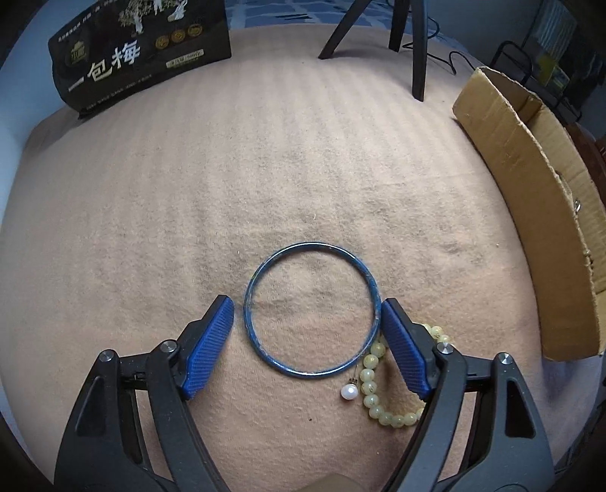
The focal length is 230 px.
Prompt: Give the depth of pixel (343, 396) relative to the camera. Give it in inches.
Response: 3.7 inches.

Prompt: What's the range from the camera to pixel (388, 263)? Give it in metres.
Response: 0.123 metres.

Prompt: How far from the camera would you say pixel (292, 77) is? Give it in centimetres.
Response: 18.8 centimetres.

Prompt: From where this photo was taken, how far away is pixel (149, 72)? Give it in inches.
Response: 6.9 inches.

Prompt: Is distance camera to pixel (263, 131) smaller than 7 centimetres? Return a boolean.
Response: False

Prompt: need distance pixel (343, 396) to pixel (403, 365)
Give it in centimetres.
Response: 3.7 centimetres.

